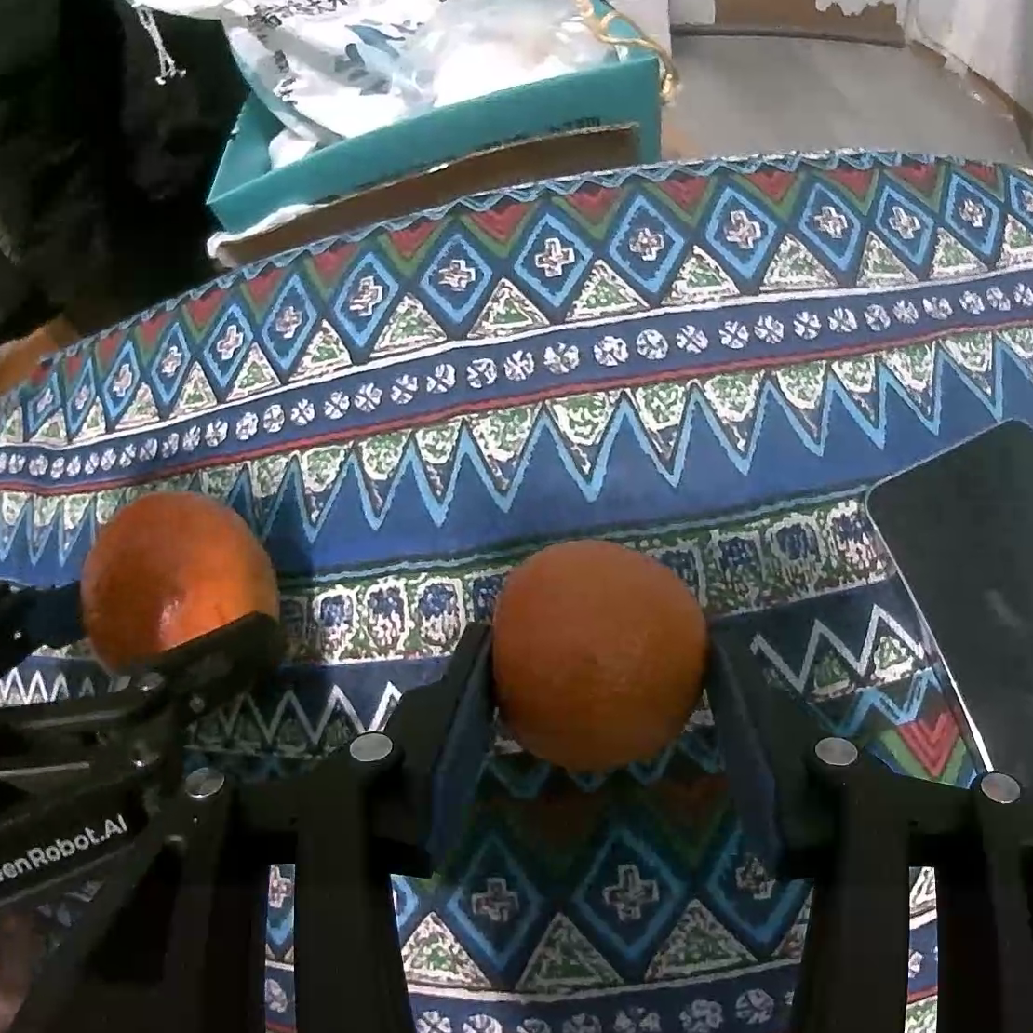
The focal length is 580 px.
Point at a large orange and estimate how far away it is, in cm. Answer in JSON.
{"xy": [602, 637], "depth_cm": 9.7}
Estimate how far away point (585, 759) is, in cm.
10.1
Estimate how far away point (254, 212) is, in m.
0.326
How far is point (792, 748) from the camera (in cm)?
7.6
